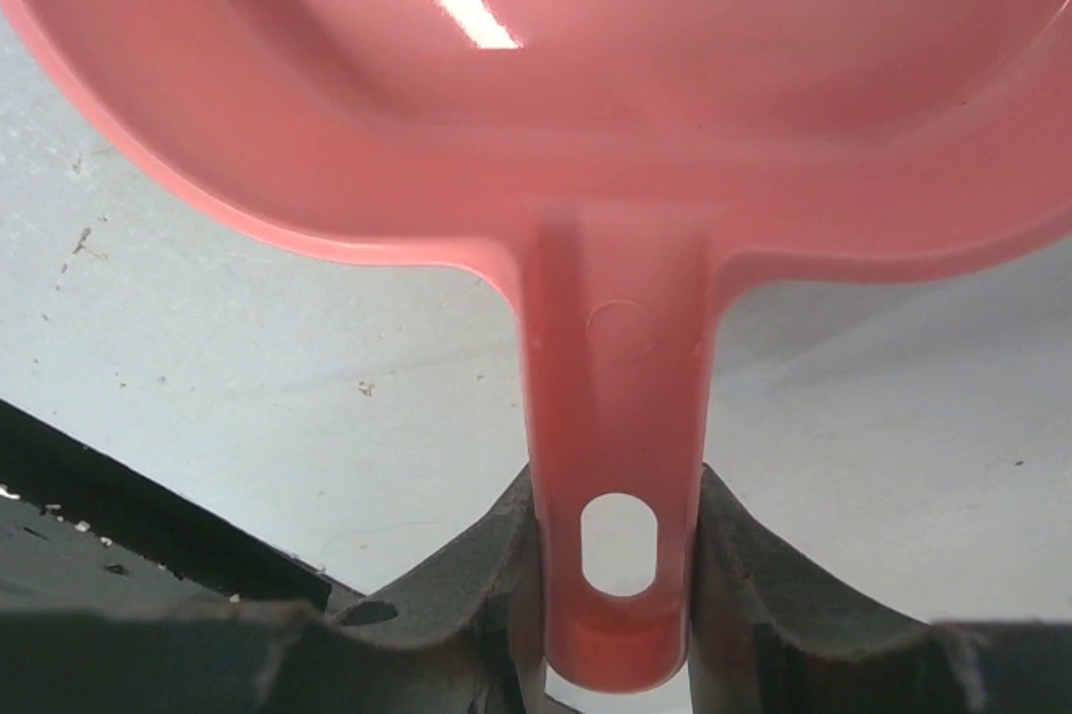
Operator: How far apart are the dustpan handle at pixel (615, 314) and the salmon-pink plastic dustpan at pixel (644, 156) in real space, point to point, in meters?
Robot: 0.028 meters
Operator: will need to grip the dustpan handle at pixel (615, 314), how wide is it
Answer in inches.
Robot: 1.0 inches
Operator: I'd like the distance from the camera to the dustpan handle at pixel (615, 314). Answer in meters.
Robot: 0.097 meters
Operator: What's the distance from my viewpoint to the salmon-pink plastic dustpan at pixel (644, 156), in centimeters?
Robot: 10.8 centimeters
